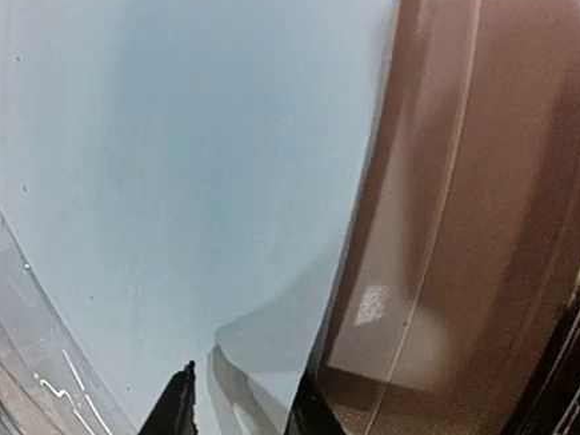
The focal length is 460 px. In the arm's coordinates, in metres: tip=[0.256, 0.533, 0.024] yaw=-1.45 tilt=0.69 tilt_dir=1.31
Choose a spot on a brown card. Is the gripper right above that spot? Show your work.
Brown card: at (499, 104)
Where the gripper would land: (259, 373)
Offset right in the image: about 0.044 m
Offset up in the image: about 0.064 m
Image right, in the arm's axes = (cos(yaw), sin(yaw)) = (cos(-1.45), sin(-1.45)) = (0.121, -0.993)
Image up, in the arm's axes = (-sin(yaw), cos(yaw)) = (0.993, 0.121)
Move = offset right * image right + offset up * image up = 0.044 * (0.121, -0.993) + 0.064 * (0.993, 0.121) = (0.069, -0.036) m
Goal = tip + move = (0.256, 0.533) + (0.069, -0.036) = (0.325, 0.497) m
Length of the move = sqrt(0.069^2 + (-0.036)^2) = 0.078 m
Lined up (within 0.02 m)? 0.078 >= 0.02, so no
